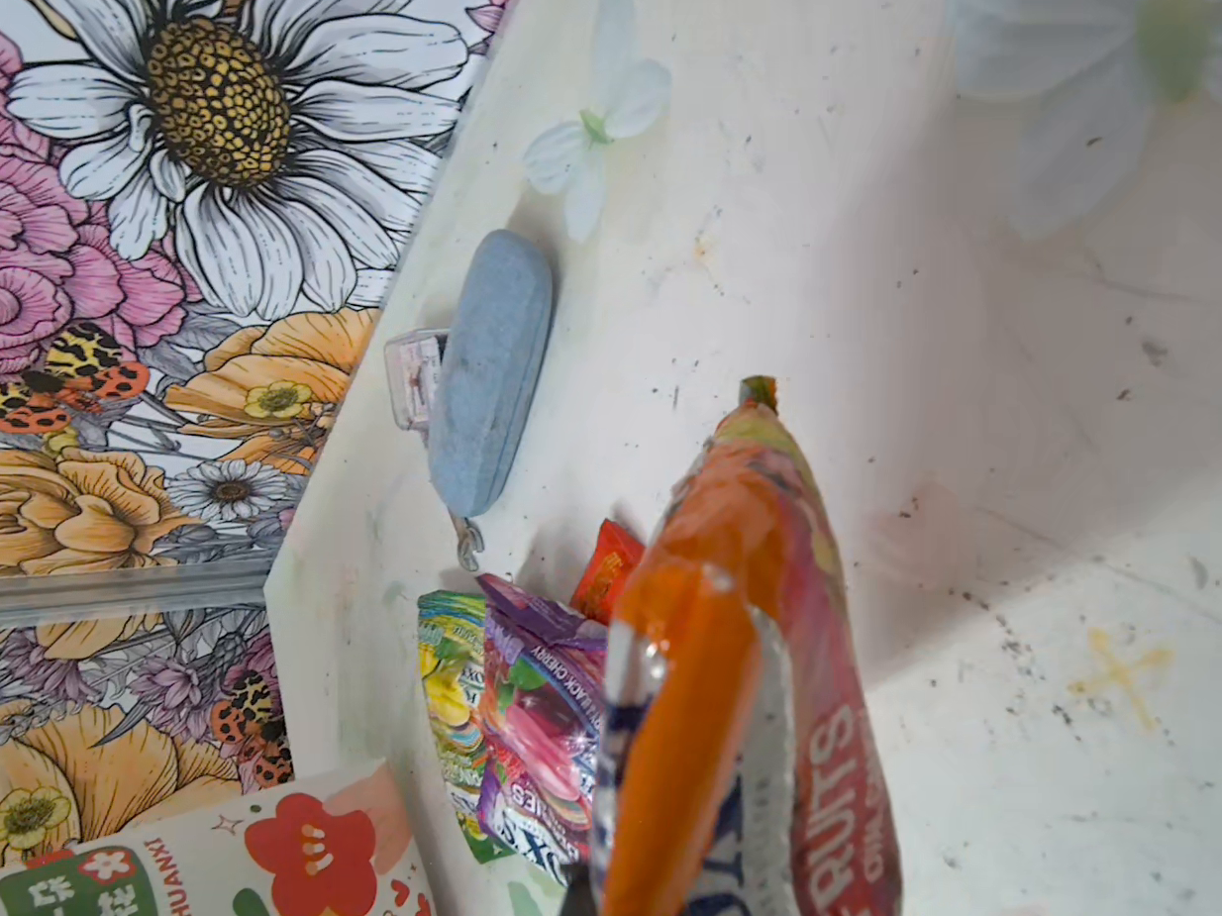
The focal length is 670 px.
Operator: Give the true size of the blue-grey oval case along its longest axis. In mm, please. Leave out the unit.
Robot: 158
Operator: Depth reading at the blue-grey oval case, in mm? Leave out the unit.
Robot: 353
